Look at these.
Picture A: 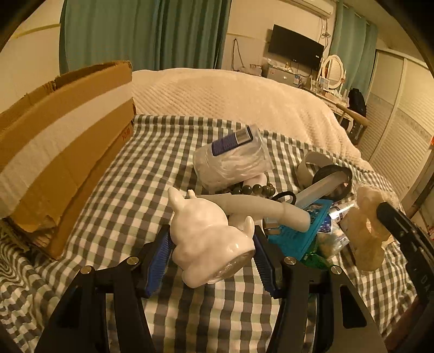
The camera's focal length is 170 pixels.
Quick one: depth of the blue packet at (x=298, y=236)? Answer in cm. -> 14.6 centimeters.
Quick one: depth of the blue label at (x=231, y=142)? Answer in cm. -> 18.1 centimeters.
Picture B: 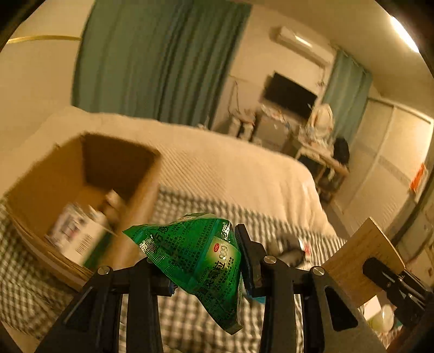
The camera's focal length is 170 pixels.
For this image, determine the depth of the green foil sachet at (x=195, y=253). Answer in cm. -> 7.5 centimeters.
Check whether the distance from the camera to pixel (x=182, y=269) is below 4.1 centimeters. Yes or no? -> No.
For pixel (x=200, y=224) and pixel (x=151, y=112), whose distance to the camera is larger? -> Pixel (x=151, y=112).
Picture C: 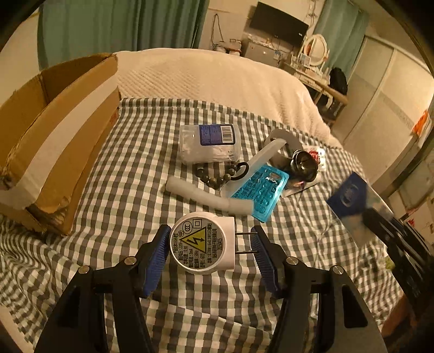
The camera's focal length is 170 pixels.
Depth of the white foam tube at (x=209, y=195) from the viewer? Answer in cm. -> 22.2 centimeters.
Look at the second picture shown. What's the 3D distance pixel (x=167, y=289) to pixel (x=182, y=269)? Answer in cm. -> 1.3 centimeters.
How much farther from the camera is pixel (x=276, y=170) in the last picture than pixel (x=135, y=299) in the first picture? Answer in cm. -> 20.7 centimeters.
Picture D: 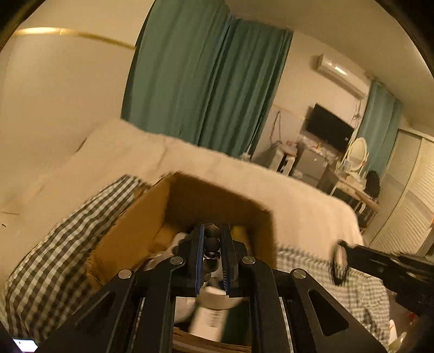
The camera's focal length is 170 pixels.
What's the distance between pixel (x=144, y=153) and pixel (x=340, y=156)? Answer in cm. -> 247.6 centimeters.
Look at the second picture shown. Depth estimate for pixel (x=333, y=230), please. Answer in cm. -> 47.6 centimeters.
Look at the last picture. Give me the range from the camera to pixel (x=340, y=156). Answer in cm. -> 183.2 centimeters.
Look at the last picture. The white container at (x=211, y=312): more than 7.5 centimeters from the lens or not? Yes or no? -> Yes.
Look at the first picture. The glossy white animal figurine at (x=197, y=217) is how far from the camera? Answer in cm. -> 10.4 centimeters.
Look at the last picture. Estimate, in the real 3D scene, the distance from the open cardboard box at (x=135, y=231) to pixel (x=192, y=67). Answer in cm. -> 169.7 centimeters.
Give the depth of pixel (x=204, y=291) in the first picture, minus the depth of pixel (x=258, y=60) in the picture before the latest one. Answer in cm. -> -128.1 centimeters.
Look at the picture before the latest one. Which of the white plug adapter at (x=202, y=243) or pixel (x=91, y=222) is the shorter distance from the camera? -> The white plug adapter at (x=202, y=243).
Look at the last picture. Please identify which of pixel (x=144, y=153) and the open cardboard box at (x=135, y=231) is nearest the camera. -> The open cardboard box at (x=135, y=231).
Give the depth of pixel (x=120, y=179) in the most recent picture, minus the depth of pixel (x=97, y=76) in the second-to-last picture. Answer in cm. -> 25.0 centimeters.
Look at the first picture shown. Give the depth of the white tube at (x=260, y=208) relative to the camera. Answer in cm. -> 15.1 centimeters.
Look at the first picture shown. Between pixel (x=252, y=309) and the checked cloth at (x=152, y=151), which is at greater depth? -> The checked cloth at (x=152, y=151).
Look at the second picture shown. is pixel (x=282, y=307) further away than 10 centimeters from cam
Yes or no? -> No.
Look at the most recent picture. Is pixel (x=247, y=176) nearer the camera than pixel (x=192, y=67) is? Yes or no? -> Yes.
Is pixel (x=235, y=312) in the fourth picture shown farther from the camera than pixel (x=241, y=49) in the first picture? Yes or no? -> No.
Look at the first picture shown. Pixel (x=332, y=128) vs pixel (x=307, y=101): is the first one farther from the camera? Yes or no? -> No.
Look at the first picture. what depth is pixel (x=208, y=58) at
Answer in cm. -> 168.3 centimeters.
